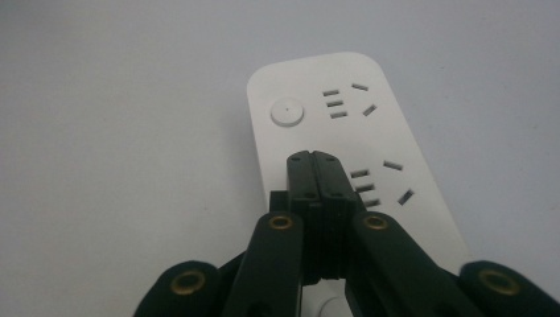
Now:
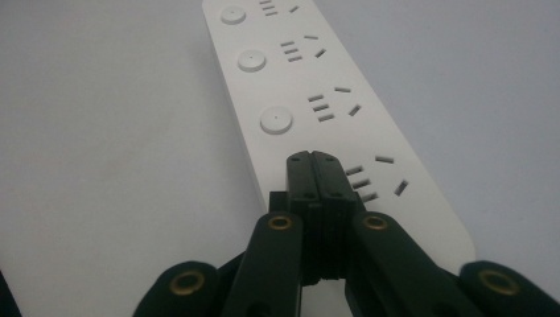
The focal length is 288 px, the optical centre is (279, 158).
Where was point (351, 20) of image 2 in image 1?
[431, 101]
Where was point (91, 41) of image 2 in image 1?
[107, 98]
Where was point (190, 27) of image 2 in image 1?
[227, 89]
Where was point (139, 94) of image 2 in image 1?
[157, 188]
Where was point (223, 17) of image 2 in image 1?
[274, 115]
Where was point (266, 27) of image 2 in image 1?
[330, 138]
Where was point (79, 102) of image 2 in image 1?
[85, 191]
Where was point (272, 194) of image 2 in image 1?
on the gripper
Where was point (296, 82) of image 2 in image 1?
hidden
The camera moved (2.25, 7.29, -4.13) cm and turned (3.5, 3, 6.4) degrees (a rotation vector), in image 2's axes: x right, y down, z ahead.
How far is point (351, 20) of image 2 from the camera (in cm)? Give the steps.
In image 1: (431, 101)
Lens distortion: small
Without the rotation = (431, 101) rotated by (-3.5, -3, -6.4) degrees = (405, 105)
Shift in y = 105 − 20 = 85 px
Pixels from centre = 105 − 158 = -53 px
Depth = (focal length × move down − pixels from centre × move ahead) ÷ shift = (288 × 7.29 − (-53) × (-4.13)) ÷ 85 = (2099.52 − 218.89) ÷ 85 = 1880.63 ÷ 85 = 22.1 cm
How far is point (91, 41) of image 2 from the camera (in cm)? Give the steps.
In image 1: (107, 98)
Lens distortion: small
Without the rotation = (107, 98) rotated by (-3.5, -3, -6.4) degrees = (83, 135)
Shift in y = 135 − 41 = 94 px
Pixels from centre = 135 − 158 = -23 px
Depth = (focal length × move down − pixels from centre × move ahead) ÷ shift = (288 × 7.29 − (-23) × (-4.13)) ÷ 94 = (2099.52 − 94.99) ÷ 94 = 2004.53 ÷ 94 = 21.3 cm
